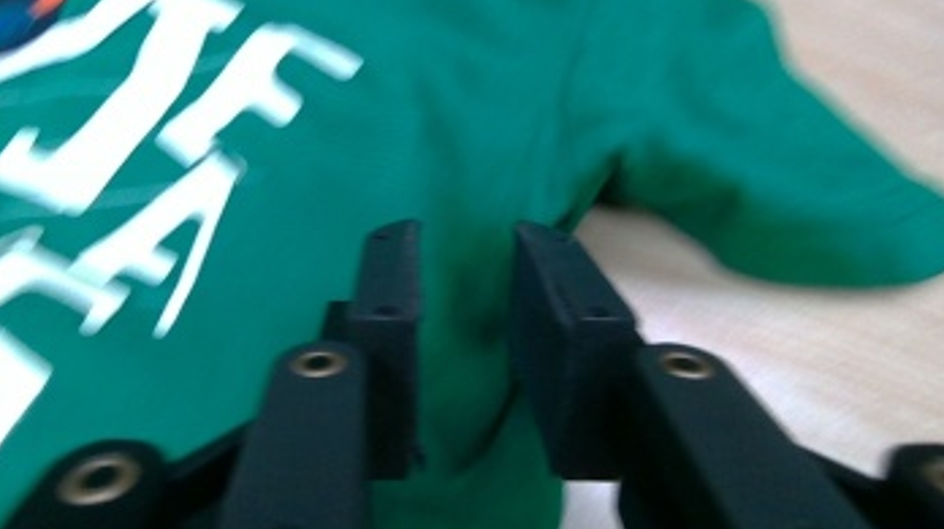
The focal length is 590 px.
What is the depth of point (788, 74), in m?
0.164
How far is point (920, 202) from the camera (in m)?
0.133
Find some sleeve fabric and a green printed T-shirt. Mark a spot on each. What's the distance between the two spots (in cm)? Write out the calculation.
Sleeve fabric: pixel (744, 161), depth ≈ 13.8 cm
Green printed T-shirt: pixel (188, 88), depth ≈ 14.1 cm
Offset in the image plane ≈ 13.3 cm
Depth offset = 14.1 - 13.8 = 0.3 cm
Total distance = sqrt(offset in the image plane^2 + depth offset^2) = sqrt(13.3^2 + 0.3^2) = 13.3 cm
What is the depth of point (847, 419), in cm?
11.6
